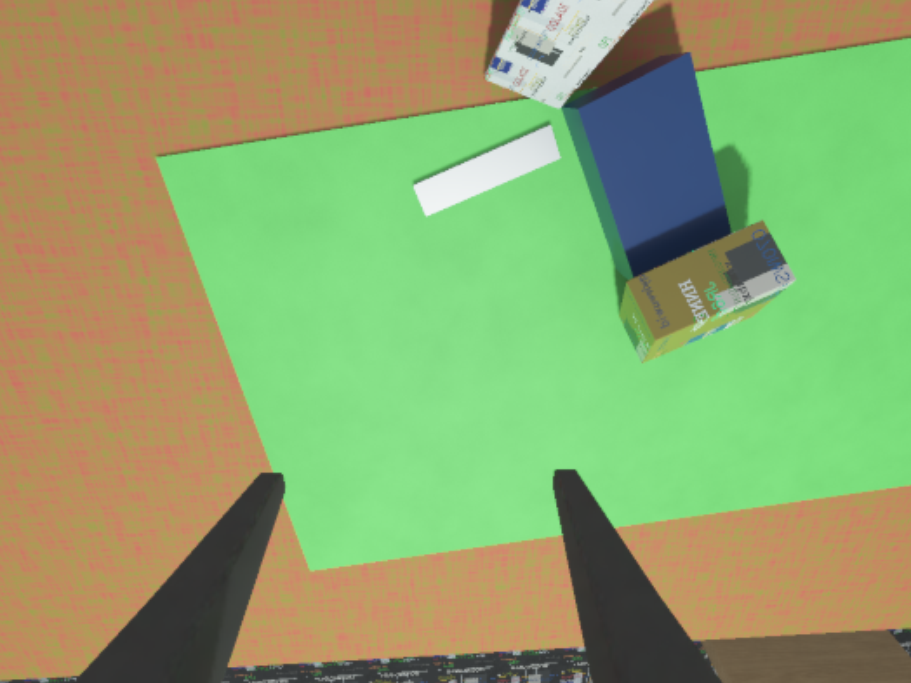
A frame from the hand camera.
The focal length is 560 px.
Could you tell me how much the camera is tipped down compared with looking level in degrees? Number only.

66

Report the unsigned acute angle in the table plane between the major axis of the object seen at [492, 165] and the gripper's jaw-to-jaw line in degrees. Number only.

22

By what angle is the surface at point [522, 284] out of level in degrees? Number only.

0

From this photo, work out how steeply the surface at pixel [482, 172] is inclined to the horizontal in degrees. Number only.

0

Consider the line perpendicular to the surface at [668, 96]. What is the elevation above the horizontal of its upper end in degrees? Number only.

90

